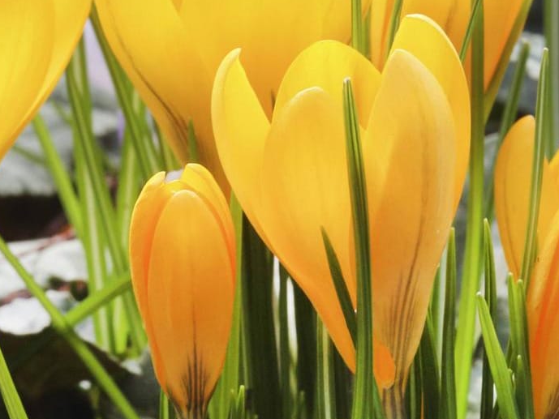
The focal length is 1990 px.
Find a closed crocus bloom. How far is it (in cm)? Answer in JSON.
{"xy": [319, 184], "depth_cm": 23.8}
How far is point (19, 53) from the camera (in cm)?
26.1
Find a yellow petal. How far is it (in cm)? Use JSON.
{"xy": [407, 206], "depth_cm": 23.9}
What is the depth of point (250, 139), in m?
0.239
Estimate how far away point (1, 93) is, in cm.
26.3
